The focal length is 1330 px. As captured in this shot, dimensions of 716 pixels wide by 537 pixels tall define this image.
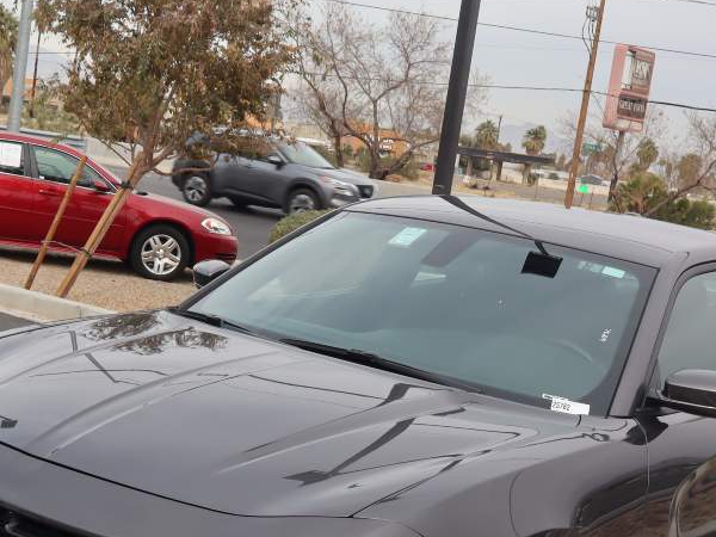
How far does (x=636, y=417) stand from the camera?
13.6 feet

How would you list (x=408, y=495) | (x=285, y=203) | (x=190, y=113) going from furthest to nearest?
(x=285, y=203), (x=190, y=113), (x=408, y=495)

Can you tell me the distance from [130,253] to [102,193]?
79 centimetres

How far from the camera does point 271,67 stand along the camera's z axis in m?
12.1

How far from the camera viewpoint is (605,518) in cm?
374

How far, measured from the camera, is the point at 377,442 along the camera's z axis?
3472 millimetres

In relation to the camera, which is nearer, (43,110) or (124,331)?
(124,331)

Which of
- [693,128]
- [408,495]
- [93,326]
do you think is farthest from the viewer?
[693,128]

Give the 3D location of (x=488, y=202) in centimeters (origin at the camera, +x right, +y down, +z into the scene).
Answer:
(52, -26, 547)

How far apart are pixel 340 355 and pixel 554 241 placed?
0.98m

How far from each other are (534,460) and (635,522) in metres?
0.50

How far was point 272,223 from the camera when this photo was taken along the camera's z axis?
2685cm

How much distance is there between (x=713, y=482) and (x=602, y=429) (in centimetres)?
62

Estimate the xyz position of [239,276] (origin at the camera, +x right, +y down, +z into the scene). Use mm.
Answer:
(-453, 29, 5059)

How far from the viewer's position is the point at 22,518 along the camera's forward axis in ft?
10.1

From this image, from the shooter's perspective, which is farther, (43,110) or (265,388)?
(43,110)

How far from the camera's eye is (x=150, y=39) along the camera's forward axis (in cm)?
1140

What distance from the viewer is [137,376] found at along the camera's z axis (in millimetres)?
3786

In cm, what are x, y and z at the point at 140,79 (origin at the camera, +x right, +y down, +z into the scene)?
(-191, -166, 1165)

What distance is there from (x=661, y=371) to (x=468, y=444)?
106 cm

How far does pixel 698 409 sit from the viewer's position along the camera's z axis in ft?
13.5

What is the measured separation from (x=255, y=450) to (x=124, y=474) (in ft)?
1.16

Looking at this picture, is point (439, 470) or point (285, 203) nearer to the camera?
point (439, 470)
